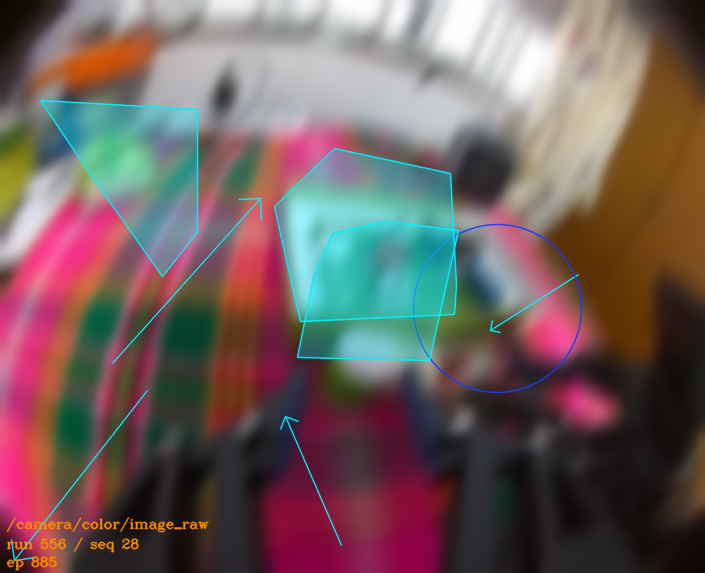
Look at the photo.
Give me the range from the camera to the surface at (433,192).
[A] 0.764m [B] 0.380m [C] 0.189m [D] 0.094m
B
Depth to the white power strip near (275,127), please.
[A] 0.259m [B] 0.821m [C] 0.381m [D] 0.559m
C
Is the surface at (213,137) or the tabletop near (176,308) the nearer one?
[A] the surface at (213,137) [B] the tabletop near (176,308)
B
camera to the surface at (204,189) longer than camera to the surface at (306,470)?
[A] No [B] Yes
B
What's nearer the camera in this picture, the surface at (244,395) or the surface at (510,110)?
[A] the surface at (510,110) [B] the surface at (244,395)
B
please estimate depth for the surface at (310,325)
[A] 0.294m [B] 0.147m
B
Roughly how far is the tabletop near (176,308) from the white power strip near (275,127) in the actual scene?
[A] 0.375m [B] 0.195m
A
